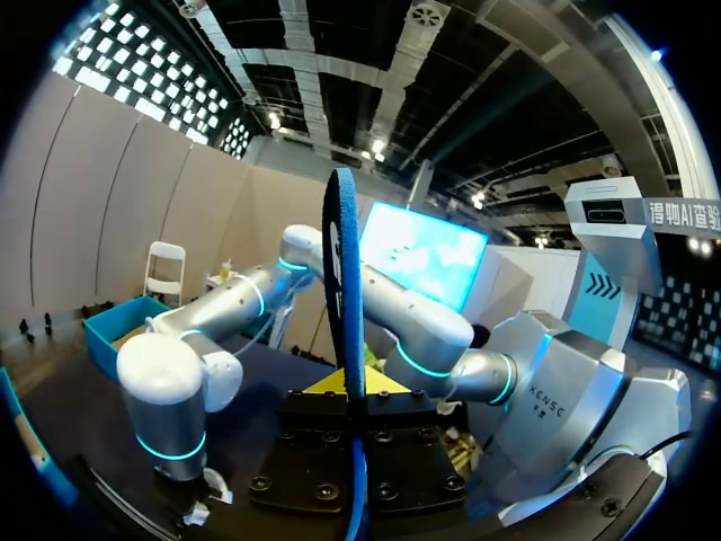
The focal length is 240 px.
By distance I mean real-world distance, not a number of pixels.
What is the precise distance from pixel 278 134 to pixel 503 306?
890.0cm

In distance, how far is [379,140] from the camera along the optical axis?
6450 mm

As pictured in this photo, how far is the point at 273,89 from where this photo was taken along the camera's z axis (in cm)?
515.5

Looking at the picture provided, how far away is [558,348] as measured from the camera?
0.922 feet

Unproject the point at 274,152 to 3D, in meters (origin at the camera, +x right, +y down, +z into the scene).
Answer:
(-3.150, -4.610, 7.660)

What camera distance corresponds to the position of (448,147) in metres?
5.374

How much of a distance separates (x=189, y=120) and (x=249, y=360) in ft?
23.989

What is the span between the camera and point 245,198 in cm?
245.7

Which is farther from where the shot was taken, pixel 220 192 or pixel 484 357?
pixel 220 192

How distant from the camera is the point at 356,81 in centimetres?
435.7

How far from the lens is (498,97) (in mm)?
3128

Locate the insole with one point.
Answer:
[343, 282]

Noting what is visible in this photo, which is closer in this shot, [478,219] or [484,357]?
[484,357]

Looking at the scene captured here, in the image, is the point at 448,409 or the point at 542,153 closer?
the point at 448,409

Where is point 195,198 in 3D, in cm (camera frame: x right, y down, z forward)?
(-177.7, -84.1, 205.4)

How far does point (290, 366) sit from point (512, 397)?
906mm

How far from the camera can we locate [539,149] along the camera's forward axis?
383.0cm

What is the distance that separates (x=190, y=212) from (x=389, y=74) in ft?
14.734
